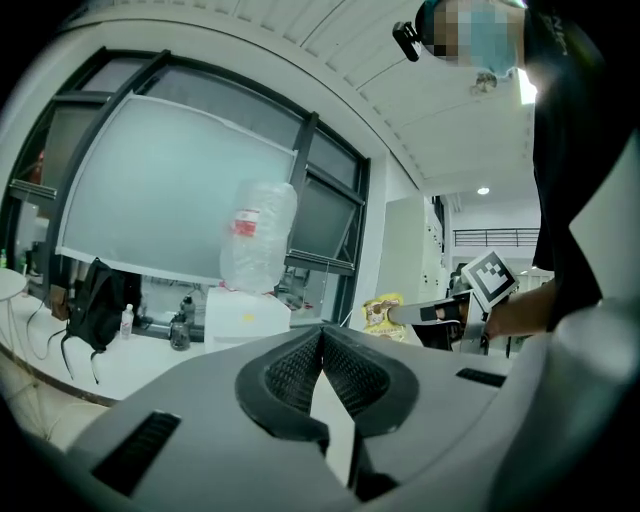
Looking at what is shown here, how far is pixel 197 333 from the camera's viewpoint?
83.4cm

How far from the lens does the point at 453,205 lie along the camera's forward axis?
6190 millimetres

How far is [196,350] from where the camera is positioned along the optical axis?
70.6cm

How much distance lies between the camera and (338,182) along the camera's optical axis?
155.5 centimetres

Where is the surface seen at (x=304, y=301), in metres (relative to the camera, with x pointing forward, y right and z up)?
(1.873, -0.207, -0.607)

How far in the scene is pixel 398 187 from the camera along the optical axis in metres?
1.941

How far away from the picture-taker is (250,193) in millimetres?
536

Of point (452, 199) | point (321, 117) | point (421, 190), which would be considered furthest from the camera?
point (452, 199)

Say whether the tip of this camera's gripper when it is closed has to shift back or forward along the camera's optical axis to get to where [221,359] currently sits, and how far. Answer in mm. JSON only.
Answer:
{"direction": "back", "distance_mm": 49}

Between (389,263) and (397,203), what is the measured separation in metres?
0.693

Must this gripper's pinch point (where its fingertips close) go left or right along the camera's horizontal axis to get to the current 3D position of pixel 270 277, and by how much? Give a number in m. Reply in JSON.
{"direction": "left", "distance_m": 0.198}

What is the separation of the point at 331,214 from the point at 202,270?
4.536 feet

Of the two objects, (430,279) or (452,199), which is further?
(452,199)

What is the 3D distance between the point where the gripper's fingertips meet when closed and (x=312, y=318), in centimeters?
201.2

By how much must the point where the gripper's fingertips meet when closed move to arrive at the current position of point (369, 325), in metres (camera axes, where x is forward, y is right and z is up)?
(0.125, 0.075, -0.068)

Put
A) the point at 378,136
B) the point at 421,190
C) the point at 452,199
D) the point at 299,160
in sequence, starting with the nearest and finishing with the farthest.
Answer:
the point at 299,160 → the point at 378,136 → the point at 421,190 → the point at 452,199

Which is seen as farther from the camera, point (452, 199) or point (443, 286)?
point (452, 199)

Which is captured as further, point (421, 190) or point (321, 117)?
point (421, 190)

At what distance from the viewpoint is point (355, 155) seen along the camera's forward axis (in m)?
1.928

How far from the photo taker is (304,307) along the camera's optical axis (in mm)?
1872

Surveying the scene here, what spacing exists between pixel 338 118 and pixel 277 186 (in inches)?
62.68

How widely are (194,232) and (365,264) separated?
166.7 centimetres

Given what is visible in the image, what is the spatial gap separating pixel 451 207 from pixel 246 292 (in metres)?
9.583

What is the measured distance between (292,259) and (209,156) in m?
1.060

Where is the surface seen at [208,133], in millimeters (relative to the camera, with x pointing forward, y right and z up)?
(822, -876, 946)

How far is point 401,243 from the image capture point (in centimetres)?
144.1

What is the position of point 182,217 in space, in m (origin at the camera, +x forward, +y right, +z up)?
(0.795, -0.936, 0.250)
